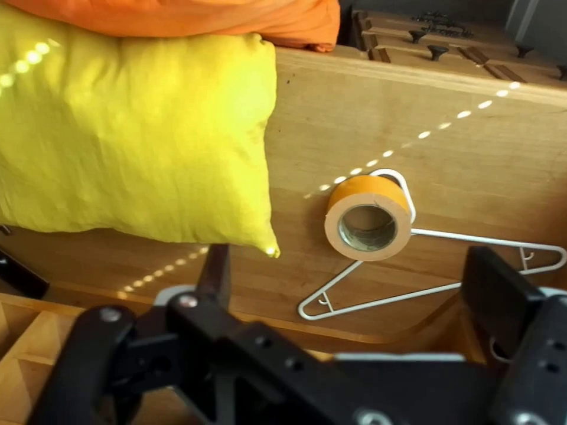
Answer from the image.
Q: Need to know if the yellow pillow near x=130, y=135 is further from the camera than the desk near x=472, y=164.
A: No
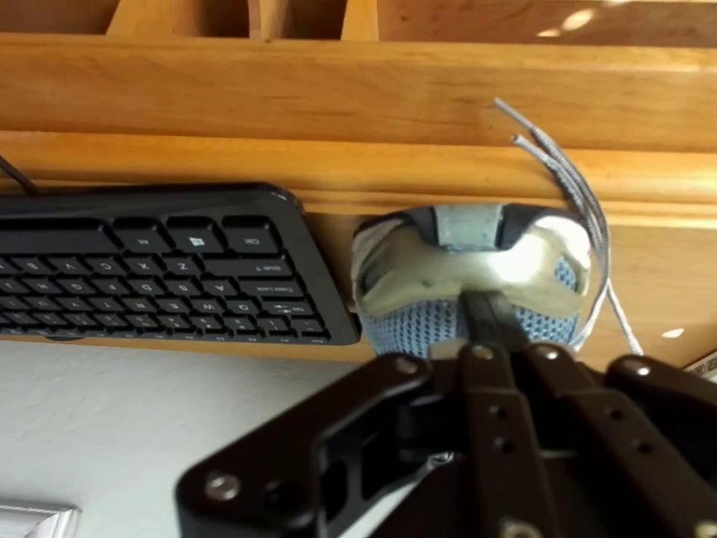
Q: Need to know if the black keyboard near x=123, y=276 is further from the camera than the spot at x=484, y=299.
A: Yes
